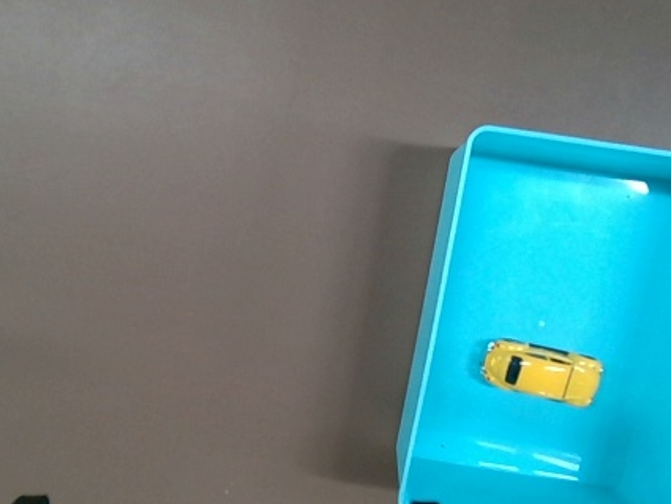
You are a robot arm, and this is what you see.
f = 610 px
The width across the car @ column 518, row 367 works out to 44 mm.
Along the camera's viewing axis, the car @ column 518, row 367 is 546 mm out.
